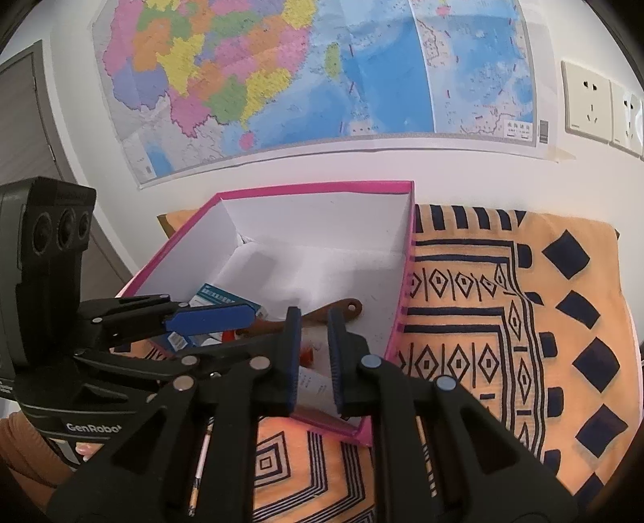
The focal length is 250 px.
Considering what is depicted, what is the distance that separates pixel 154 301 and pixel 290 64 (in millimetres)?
300

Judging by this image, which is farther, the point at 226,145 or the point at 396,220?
the point at 226,145

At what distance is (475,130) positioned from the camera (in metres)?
0.207

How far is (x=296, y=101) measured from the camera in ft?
0.916

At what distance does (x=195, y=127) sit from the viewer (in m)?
0.374

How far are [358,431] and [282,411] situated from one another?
0.172 feet

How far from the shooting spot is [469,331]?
205 mm

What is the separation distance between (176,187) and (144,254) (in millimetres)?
675

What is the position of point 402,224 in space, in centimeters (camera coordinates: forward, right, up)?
(27.7, 10.6, 3.4)

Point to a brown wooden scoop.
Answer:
(345,307)

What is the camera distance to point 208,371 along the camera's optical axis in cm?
8.8

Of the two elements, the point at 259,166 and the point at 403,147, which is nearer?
the point at 403,147

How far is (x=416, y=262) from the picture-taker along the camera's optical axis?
0.958 ft

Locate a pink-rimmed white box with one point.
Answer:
[399,322]

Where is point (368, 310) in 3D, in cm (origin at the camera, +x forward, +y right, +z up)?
(25.9, 6.1, -6.2)

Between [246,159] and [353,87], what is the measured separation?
0.211 m

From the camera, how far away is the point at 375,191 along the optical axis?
26.2cm

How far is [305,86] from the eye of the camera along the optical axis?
0.852ft

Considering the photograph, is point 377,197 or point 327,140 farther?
point 327,140

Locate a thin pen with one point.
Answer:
[199, 471]
